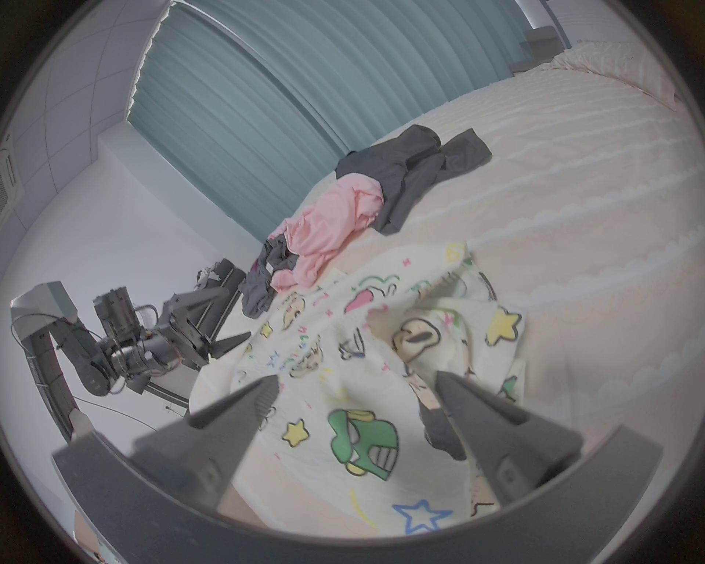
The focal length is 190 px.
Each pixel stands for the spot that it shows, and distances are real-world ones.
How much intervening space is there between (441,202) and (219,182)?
91.03 inches

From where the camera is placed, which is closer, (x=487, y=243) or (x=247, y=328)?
(x=487, y=243)

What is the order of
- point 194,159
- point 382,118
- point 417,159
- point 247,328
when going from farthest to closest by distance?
point 194,159 → point 382,118 → point 247,328 → point 417,159

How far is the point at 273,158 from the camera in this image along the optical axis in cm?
142.1

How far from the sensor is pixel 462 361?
0.298ft

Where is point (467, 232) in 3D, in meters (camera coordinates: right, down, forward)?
(0.123, -0.054, 0.181)

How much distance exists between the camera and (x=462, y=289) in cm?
12.6

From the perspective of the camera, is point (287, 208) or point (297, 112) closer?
point (297, 112)

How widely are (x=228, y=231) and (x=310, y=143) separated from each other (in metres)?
1.391

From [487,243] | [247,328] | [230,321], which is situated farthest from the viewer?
[230,321]

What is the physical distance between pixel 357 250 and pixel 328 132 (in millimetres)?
1397

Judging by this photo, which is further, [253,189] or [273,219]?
[273,219]

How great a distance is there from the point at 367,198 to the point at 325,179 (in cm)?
101.6

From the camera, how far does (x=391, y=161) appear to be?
324 millimetres

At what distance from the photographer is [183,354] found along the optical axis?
0.610 feet

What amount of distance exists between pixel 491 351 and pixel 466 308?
32mm

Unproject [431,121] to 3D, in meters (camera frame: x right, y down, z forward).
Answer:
(0.316, -0.642, 0.582)

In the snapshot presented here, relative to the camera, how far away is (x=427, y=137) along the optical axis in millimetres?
292

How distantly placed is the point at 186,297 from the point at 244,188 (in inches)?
80.24

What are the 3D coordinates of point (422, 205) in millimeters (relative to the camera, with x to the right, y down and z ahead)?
(106, -117, 266)

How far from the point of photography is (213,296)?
196 mm

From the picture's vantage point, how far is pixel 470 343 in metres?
0.093

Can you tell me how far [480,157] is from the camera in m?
0.219
